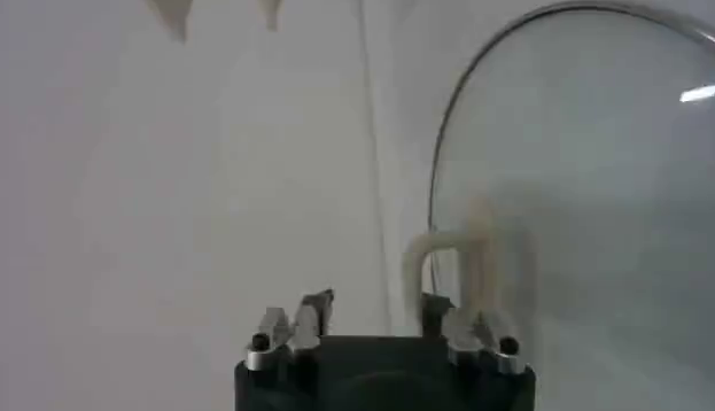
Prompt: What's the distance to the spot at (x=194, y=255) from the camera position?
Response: It's 549 mm away.

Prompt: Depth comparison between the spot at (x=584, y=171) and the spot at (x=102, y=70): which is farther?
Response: The spot at (x=102, y=70) is more distant.

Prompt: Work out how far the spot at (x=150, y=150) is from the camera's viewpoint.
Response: About 524 mm.

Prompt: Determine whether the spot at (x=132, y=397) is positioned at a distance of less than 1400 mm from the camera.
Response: yep

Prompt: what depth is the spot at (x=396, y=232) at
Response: It's about 507 mm away.

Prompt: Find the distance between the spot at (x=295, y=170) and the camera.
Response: Roughly 556 mm.

